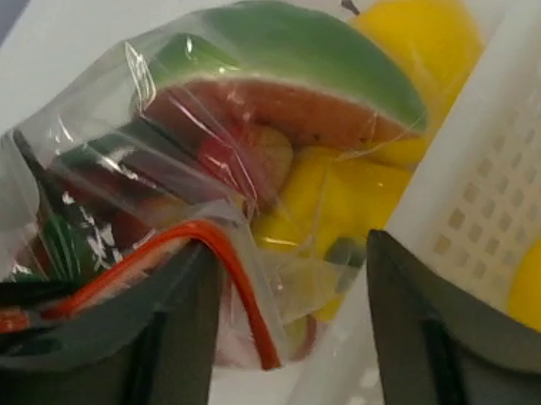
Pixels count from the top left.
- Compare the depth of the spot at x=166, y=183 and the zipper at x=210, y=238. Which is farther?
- The spot at x=166, y=183 is further away.
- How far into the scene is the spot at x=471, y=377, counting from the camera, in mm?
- It's roughly 62 millimeters from the lens.
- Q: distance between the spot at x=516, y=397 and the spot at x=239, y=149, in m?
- Best guess: 0.139 meters.
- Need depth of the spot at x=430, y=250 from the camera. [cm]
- Approximately 18.8 centimeters.
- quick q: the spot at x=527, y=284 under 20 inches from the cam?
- yep
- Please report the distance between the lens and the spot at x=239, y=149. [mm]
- Looks like 180 millimeters.
